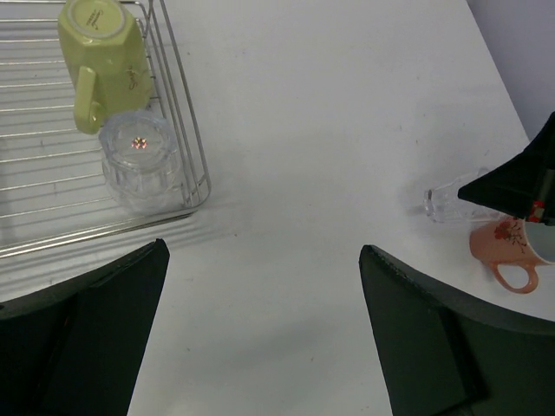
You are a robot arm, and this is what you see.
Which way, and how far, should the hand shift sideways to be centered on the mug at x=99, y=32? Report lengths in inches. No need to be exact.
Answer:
6 inches to the left
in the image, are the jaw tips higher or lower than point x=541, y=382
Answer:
Higher
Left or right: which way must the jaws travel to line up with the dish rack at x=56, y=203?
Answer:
Left
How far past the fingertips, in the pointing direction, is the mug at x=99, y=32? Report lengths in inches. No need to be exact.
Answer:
Around 9 inches
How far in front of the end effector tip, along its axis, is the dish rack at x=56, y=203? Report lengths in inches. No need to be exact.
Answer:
Around 6 inches
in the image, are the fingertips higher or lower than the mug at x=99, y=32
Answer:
Lower
